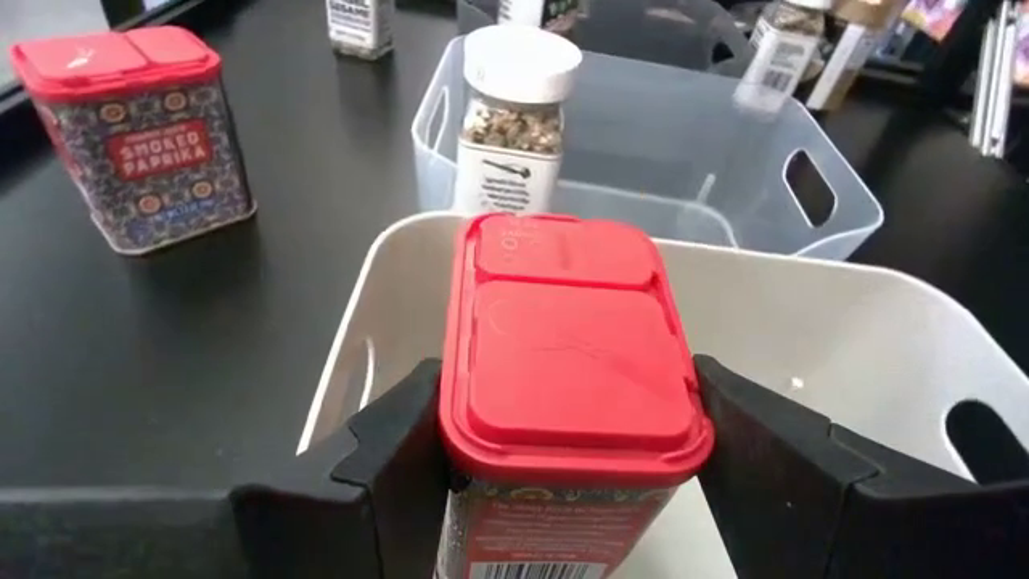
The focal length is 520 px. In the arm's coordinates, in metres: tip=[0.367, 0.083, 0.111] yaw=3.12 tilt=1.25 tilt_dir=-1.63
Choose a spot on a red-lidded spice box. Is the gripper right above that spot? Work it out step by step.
Red-lidded spice box: pixel (566, 335)
Where the gripper would land: (567, 385)
Gap right in the image ≈ -0.003 m
Gap up in the image ≈ -0.005 m, ignoring height (the point only appears above the landing spot because of the viewpoint)
Image right, in the arm's axes = (cos(yaw), sin(yaw)) = (cos(3.12), sin(3.12)) = (-1.000, 0.022)
Image up, in the arm's axes = (-sin(yaw), cos(yaw)) = (-0.022, -1.000)
Move = gap right × image right + gap up × image up = -0.003 × (-1.000, 0.022) + (-0.005) × (-0.022, -1.000) = (0.003, 0.005) m
New position = tip + move = (0.367, 0.083) + (0.003, 0.005) = (0.370, 0.088) m
Distance to move = √(0.003² + 0.005²) = 0.006 m
Lined up (within 0.02 m)? 0.006 < 0.02, so yes
